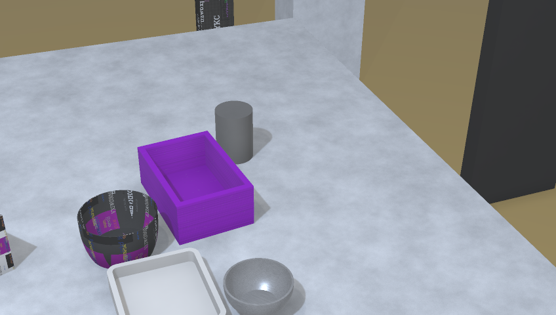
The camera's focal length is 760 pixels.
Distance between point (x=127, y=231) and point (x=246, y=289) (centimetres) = 20.7
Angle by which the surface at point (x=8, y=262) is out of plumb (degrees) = 0
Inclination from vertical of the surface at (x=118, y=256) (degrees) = 8
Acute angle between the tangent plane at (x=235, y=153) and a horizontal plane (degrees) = 90
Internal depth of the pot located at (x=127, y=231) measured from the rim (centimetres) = 5.8
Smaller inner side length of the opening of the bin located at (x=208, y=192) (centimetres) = 9.3
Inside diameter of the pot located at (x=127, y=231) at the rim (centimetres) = 10.0
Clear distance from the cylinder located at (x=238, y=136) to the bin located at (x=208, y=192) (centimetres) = 2.2
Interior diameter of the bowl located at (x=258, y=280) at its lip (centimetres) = 7.9
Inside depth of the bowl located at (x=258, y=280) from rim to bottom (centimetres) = 3.5
